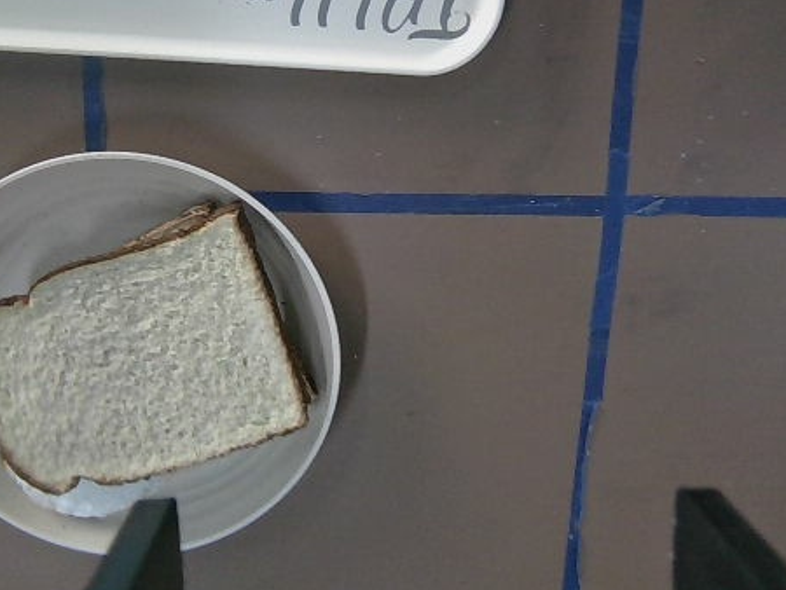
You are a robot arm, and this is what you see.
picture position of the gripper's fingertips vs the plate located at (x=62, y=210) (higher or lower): lower
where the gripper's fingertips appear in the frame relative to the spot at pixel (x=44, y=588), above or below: above
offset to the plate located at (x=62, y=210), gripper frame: left: 15.1cm, up: 3.7cm and forward: 22.1cm
